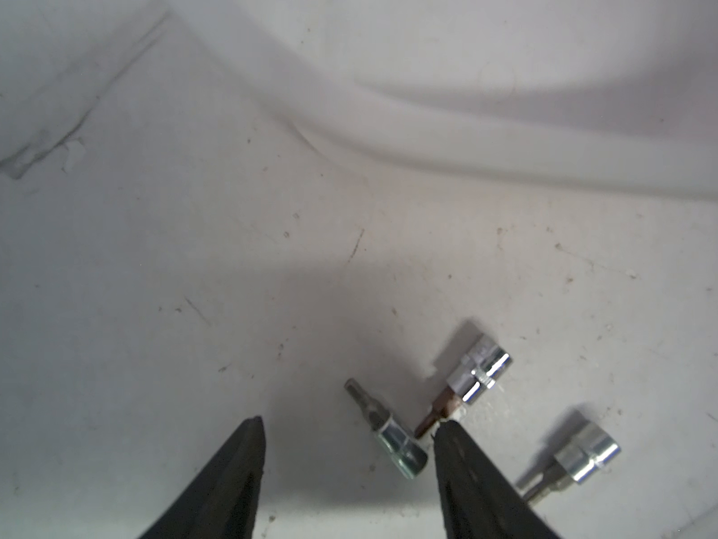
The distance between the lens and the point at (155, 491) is 102 millimeters.
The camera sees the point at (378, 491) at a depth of 106 millimeters.
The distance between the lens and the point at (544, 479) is 104 millimeters.
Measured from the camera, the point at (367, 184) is 100 millimeters away.
